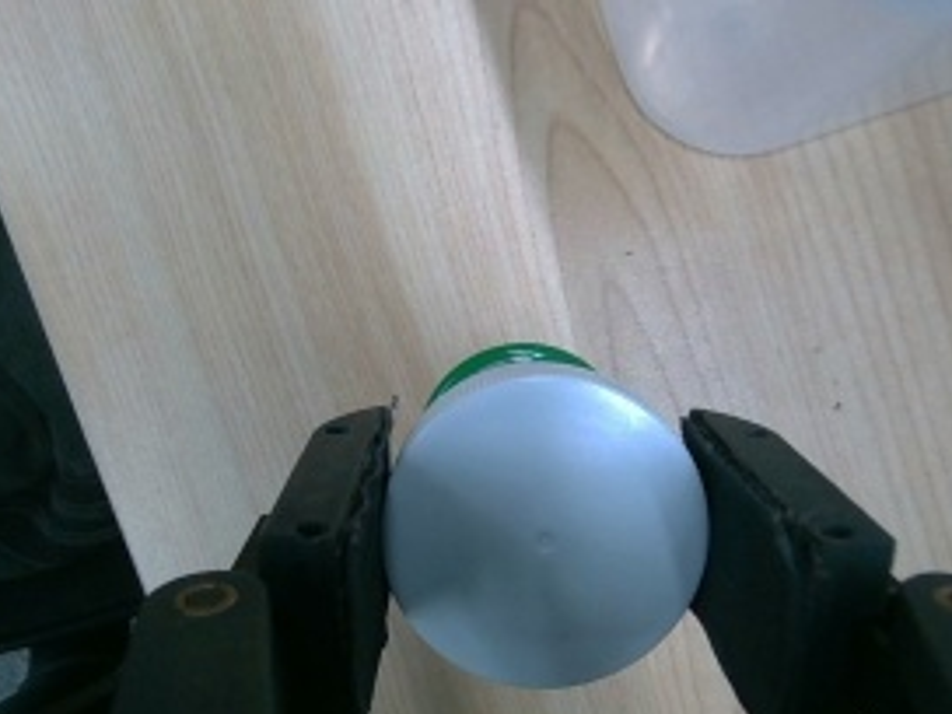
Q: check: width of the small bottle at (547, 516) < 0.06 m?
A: Yes.
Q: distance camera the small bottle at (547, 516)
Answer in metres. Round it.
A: Around 0.09 m.
